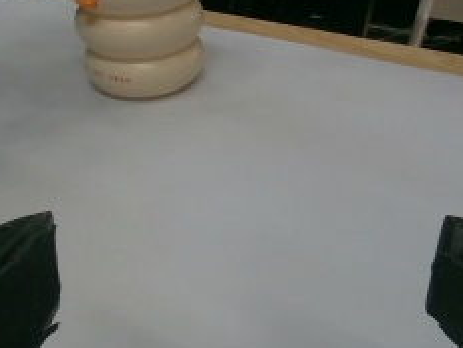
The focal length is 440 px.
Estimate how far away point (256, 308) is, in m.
0.201
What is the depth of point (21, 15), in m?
0.525
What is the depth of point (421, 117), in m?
0.315
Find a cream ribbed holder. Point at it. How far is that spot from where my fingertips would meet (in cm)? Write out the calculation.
Where the fingertips would meet: pixel (233, 238), depth ≈ 11.2 cm
Cream ribbed holder: pixel (137, 17), depth ≈ 31.0 cm
Ahead = object depth − fingertip depth = 31.0 − 11.2 = 19.8 cm
Right of the fingertips ≈ -5.2 cm
Down from the fingertips ≈ -14.6 cm
Total distance = √(ahead² + right² + down²) = √(19.8² + (-5.2)² + (-14.6)²) = 25.1 cm
